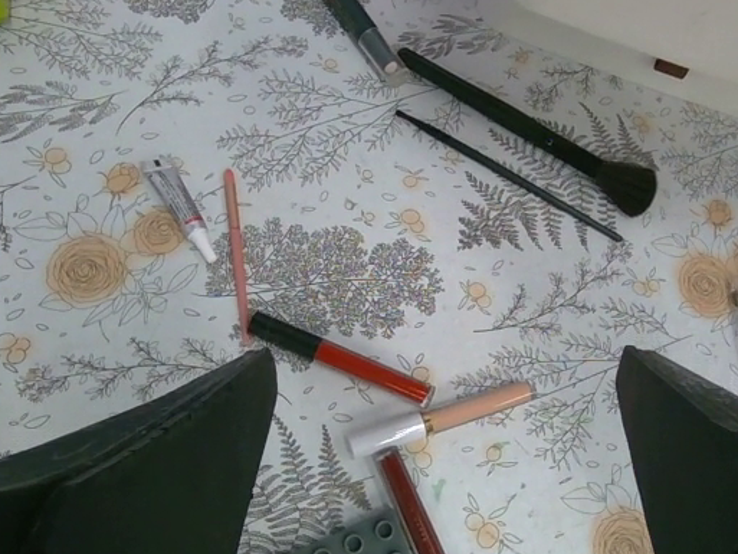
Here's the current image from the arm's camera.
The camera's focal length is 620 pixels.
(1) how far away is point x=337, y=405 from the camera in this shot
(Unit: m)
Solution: 0.335
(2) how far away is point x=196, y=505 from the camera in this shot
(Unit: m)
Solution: 0.110
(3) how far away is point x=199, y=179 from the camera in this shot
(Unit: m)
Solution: 0.375
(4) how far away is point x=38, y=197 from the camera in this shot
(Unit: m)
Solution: 0.364
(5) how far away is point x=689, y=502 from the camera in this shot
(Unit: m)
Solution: 0.096
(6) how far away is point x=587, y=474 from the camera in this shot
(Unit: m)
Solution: 0.329
